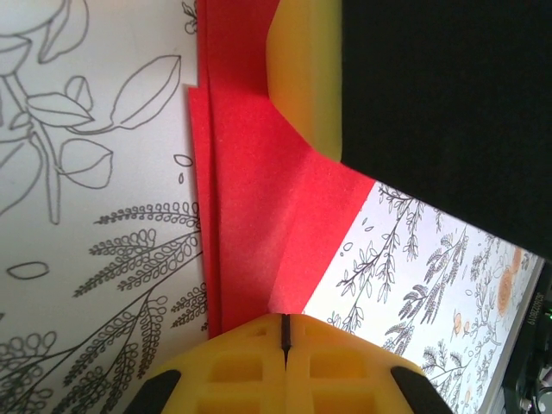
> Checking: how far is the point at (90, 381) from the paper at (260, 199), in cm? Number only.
5.3
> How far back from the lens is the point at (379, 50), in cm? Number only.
4.6
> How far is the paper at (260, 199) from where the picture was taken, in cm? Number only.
8.7
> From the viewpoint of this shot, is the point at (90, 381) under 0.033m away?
no
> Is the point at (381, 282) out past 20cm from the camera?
no
